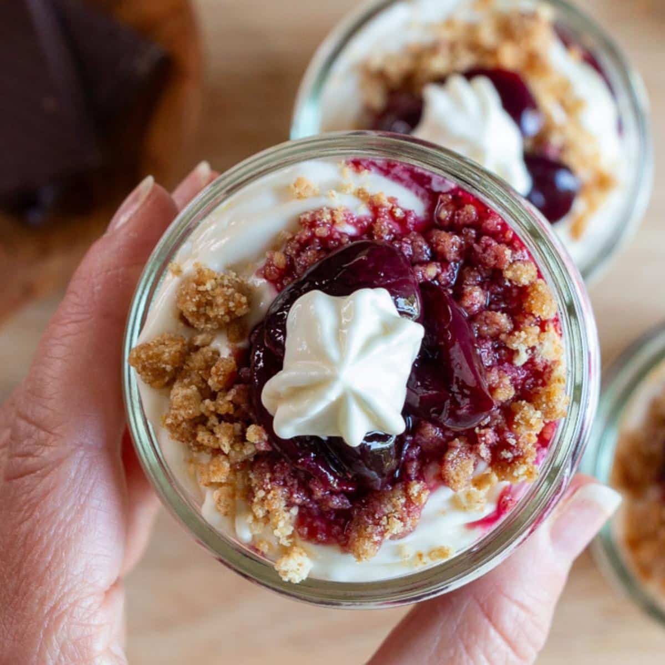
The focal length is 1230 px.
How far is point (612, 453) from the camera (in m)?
0.319
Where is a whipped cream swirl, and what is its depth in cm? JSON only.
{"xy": [343, 367], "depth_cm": 20.3}
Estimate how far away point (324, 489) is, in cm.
20.8
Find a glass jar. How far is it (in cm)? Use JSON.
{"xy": [558, 448], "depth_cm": 22.2}
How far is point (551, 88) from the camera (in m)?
0.303
